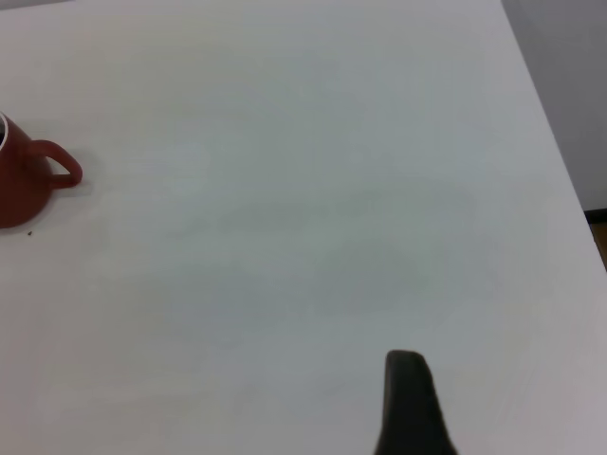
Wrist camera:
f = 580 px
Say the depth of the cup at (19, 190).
About 21.3 inches from the camera.
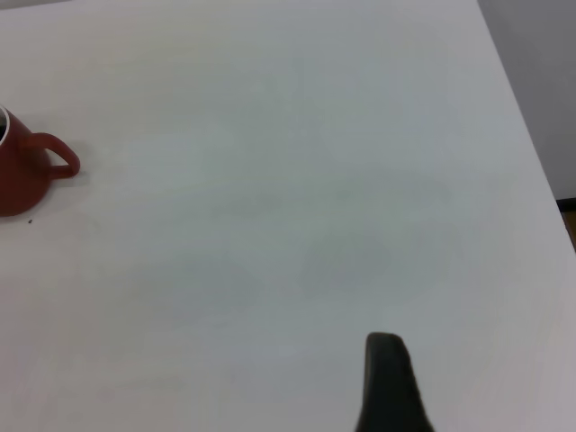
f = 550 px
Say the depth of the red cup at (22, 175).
About 21.2 inches from the camera.
